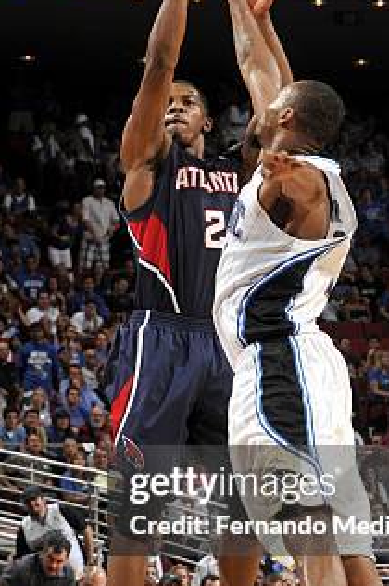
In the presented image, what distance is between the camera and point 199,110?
20.7ft

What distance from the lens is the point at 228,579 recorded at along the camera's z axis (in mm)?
6030

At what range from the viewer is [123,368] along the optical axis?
6.26 meters

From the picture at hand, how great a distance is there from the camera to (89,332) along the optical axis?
18.7 metres

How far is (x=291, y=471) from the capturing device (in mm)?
5358

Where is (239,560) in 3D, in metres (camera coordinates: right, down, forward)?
(0.15, 0.87, 5.95)

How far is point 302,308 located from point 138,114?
0.94m

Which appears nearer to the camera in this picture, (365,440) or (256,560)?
(256,560)

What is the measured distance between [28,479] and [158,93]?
10184mm

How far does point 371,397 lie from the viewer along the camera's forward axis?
1885 cm

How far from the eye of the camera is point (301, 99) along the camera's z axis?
552cm

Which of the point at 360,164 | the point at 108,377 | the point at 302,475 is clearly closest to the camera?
the point at 302,475

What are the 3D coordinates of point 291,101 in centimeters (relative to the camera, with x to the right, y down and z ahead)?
(29, -58, 553)

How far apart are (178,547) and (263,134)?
10.6m

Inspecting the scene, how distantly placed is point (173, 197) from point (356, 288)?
15670mm

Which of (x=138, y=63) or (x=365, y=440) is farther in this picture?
(x=138, y=63)

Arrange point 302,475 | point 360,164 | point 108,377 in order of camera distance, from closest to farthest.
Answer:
point 302,475 → point 108,377 → point 360,164

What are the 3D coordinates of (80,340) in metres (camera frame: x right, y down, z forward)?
(-1.12, 0.46, 18.01)

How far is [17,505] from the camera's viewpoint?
15733 millimetres

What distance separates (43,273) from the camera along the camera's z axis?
66.9 feet

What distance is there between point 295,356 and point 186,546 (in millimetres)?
10132

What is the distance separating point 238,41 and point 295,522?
5.89 ft

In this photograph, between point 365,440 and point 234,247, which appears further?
point 365,440
